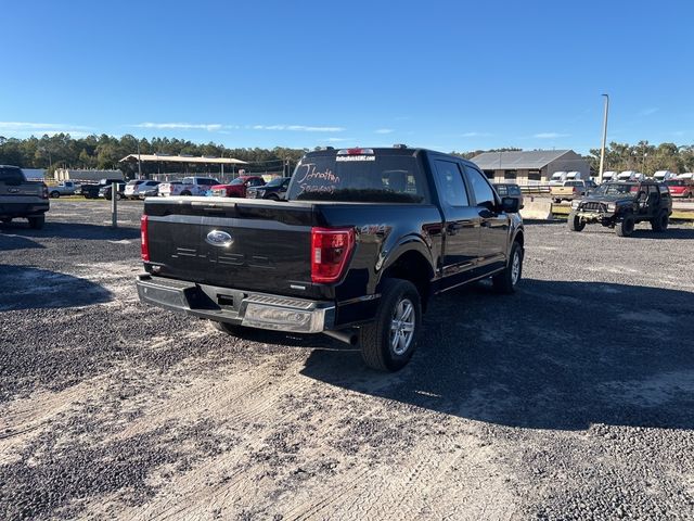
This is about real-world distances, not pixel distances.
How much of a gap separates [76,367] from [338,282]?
8.23ft

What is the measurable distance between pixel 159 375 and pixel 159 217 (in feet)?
4.41

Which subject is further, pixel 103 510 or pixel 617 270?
pixel 617 270

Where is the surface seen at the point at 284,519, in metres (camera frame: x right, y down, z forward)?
(-0.31, 1.28, 2.70)

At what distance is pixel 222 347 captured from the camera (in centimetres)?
533

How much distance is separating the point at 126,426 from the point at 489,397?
2.66 meters

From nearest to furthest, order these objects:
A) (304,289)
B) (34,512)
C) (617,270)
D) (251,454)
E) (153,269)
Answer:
1. (34,512)
2. (251,454)
3. (304,289)
4. (153,269)
5. (617,270)

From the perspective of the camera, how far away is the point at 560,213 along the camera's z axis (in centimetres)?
2808

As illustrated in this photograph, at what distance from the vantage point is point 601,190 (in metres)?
19.1

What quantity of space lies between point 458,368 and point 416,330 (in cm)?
49

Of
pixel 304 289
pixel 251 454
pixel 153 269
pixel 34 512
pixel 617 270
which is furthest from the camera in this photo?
pixel 617 270

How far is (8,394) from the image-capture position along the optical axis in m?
4.12

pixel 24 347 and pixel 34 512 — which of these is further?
pixel 24 347

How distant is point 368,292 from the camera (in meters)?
4.25

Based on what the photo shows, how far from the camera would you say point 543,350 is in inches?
214

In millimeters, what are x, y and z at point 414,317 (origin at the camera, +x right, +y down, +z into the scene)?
(608, 511, 4891)

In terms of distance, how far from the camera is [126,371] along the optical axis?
464 cm

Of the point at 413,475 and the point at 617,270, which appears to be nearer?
the point at 413,475

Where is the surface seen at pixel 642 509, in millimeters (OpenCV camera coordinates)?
(1535, 1293, 2830)

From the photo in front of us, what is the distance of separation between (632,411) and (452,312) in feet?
10.1

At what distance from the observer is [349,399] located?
13.7ft

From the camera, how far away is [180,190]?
35.1 metres

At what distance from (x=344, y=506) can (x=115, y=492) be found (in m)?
1.22
